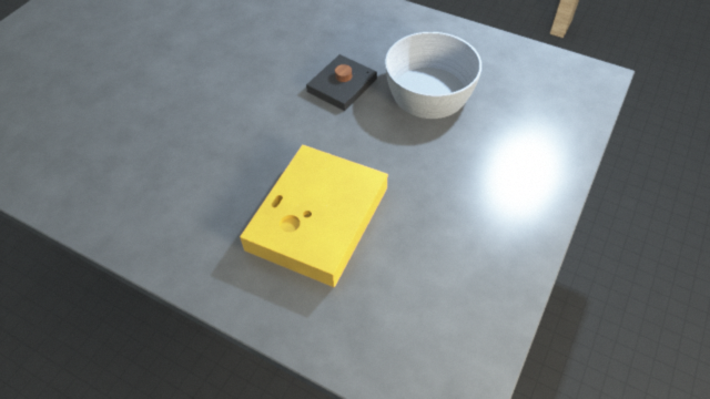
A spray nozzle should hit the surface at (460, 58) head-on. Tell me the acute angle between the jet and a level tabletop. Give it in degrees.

12 deg

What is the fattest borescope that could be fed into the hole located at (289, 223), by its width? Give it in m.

0.033m

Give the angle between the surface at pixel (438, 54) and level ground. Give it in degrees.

75 deg

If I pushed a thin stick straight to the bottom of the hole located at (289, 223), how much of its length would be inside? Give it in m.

0.009m

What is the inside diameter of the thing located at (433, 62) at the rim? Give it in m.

0.174m

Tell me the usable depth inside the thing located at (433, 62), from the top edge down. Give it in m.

0.074m

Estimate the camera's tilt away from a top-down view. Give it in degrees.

36 deg

